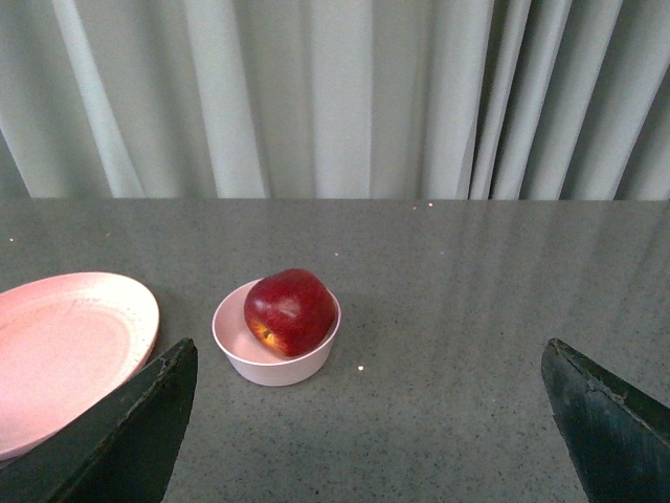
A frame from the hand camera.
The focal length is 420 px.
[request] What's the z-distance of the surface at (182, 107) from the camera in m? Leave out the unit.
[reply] 0.680
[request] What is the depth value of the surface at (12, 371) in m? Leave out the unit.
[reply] 0.397
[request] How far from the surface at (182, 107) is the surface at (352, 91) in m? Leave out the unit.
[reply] 0.282
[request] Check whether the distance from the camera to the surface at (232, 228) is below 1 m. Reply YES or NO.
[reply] YES.
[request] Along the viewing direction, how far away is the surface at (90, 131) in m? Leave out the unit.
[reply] 0.690
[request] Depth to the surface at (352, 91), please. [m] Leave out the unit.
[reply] 0.620
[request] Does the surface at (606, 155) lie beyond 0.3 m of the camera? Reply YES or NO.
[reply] YES.
